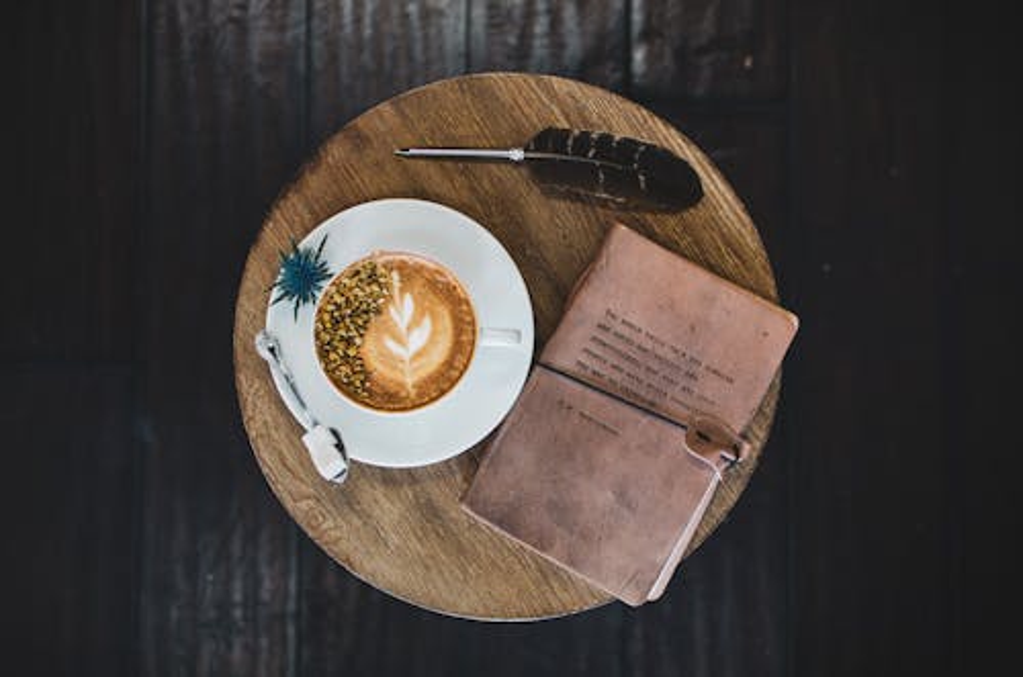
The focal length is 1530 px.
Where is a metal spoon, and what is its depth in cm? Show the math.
Location: (314, 430)
Edge pixels: (258, 334), (342, 481)
Apparent size = √((342 − 258)² + (481 − 334)²) = 169 px
Real size ≈ 9.9 cm
Distance from the camera = focal length × real size ÷ apparent size = 1530 × 9.9 ÷ 169 = 89.6 cm
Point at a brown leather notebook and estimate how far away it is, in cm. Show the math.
Location: (631, 418)
Edge pixels: (557, 561), (704, 271)
Apparent size = √((704 − 557)² + (561 − 271)²) = 325 px
Real size ≈ 19.0 cm
Distance from the camera = focal length × real size ÷ apparent size = 1530 × 19.0 ÷ 325 = 89.4 cm
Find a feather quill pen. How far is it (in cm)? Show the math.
Location: (592, 168)
Edge pixels: (395, 152), (702, 189)
Apparent size = √((702 − 395)² + (189 − 152)²) = 309 px
Real size ≈ 18.3 cm
Distance from the camera = focal length × real size ÷ apparent size = 1530 × 18.3 ÷ 309 = 90.6 cm
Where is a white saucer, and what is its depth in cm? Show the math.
Location: (485, 365)
Edge pixels: (414, 465), (420, 201)
Apparent size = √((420 − 414)² + (465 − 201)²) = 264 px
Real size ≈ 15.5 cm
Distance from the camera = focal length × real size ÷ apparent size = 1530 × 15.5 ÷ 264 = 89.8 cm
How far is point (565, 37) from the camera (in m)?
1.210
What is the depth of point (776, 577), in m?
1.213
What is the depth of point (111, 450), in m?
1.219
